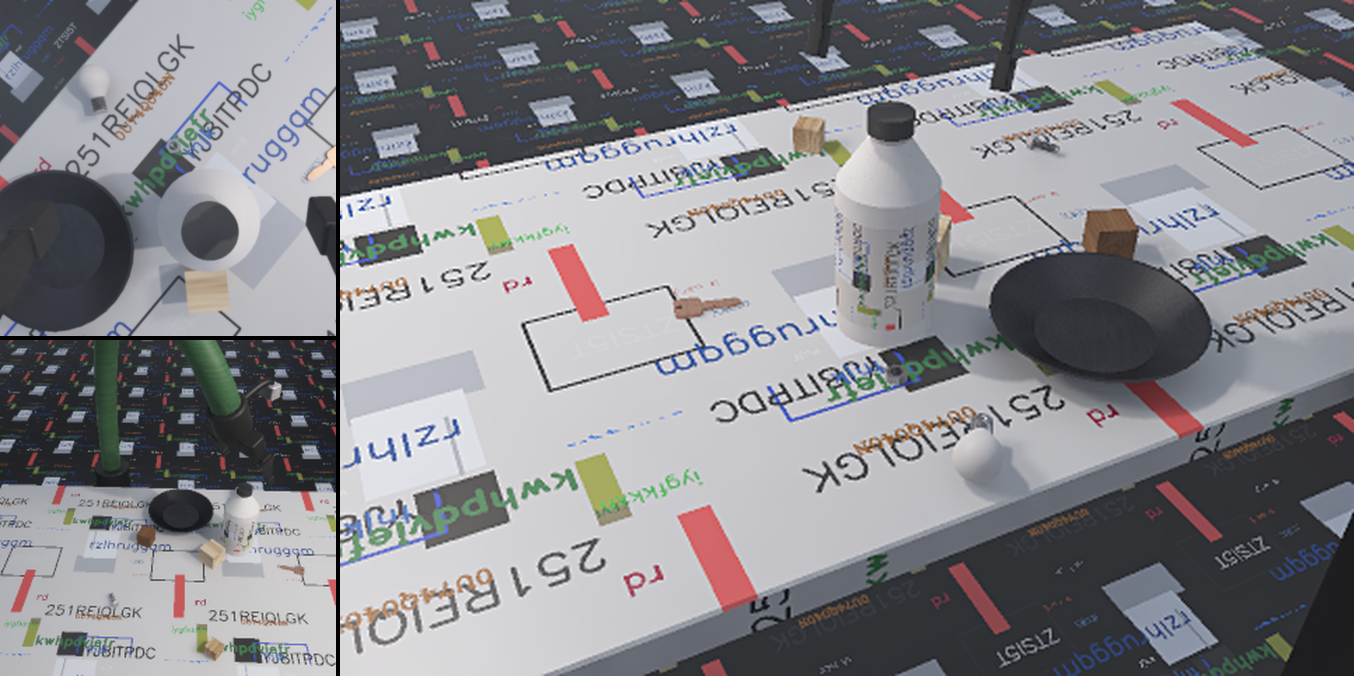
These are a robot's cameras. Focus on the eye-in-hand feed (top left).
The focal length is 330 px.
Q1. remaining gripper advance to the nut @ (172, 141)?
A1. ~19cm

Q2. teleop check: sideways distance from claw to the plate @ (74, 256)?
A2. Left: 12cm

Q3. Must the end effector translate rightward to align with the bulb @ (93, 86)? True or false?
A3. False

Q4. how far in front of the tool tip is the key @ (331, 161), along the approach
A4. ~18cm

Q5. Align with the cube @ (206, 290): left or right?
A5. Right

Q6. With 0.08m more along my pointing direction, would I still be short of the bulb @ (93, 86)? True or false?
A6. True

